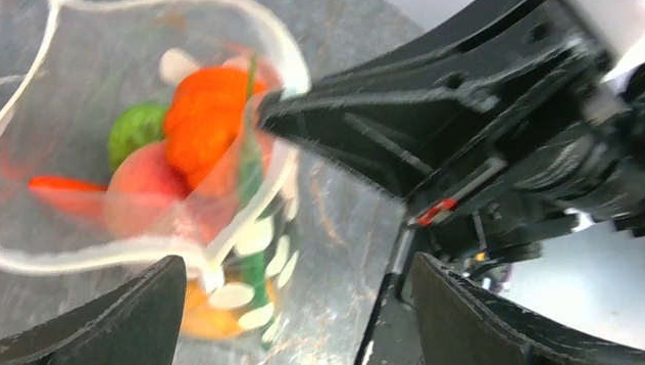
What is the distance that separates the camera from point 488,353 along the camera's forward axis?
86mm

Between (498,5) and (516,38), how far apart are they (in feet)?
0.07

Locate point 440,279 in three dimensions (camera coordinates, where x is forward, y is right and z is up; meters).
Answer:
(0.116, 0.031, -0.026)

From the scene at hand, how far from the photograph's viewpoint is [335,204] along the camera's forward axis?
46.3cm

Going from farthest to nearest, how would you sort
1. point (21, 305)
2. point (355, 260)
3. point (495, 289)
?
point (495, 289) > point (355, 260) > point (21, 305)

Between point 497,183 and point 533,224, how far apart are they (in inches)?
8.62

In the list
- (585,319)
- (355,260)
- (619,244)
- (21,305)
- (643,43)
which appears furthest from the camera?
(619,244)

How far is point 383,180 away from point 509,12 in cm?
8.6

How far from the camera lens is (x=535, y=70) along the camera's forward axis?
0.549ft

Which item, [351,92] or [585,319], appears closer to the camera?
[351,92]

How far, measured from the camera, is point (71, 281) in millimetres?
328

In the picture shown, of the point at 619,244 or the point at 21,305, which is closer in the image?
the point at 21,305

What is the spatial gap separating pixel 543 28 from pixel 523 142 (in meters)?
0.04

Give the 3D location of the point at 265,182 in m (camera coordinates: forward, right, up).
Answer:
(0.196, -0.025, 0.000)

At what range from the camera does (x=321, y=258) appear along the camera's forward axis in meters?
0.44

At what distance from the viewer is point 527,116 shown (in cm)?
18.2

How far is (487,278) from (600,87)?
0.41m

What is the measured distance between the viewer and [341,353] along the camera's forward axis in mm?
413

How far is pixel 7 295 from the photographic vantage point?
12.02 inches

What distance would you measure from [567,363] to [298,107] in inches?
5.61

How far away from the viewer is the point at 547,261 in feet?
1.94

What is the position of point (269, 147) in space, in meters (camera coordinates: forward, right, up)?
(0.199, -0.024, 0.015)

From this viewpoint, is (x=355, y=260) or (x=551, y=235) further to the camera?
(x=355, y=260)
